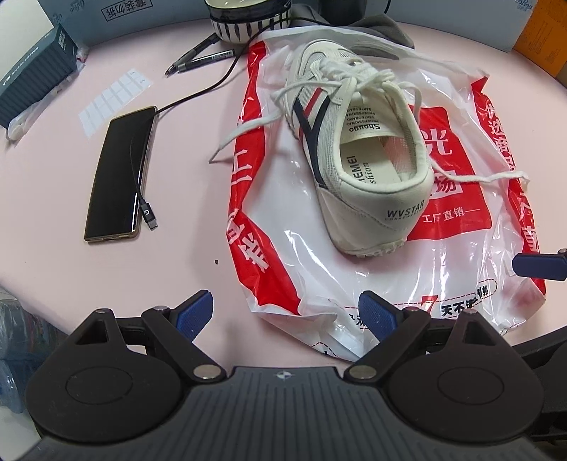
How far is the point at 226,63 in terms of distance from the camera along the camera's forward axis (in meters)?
0.292

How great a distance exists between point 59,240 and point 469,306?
1.368ft

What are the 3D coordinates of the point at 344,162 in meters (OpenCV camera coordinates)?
(0.049, -0.056, 0.207)

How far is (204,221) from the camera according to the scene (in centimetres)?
22.5

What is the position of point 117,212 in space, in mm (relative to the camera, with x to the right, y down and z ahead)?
(-166, -18, 226)

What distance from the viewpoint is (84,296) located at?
0.209m

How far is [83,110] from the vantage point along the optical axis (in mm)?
297

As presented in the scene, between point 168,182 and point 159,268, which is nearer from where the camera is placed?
point 159,268

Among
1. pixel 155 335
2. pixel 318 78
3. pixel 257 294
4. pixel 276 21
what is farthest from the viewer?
pixel 276 21

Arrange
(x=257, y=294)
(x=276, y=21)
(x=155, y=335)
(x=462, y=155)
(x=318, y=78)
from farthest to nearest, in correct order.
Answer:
(x=276, y=21)
(x=462, y=155)
(x=318, y=78)
(x=257, y=294)
(x=155, y=335)

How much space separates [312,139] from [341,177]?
50 mm

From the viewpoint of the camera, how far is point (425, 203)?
146 millimetres

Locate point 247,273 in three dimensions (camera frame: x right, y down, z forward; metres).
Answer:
(-0.024, 0.028, 0.172)

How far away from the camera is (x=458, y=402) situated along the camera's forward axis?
41mm

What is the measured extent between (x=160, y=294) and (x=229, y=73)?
10.04 inches

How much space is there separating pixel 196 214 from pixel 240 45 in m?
0.256

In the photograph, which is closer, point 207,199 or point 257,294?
point 257,294

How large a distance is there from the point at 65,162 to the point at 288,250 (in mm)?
333

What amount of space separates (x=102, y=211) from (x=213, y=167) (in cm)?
12.7

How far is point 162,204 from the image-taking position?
23.3 cm

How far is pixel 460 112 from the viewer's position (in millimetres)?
228

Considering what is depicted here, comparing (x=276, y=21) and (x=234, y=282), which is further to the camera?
(x=276, y=21)

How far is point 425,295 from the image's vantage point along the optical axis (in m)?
0.182
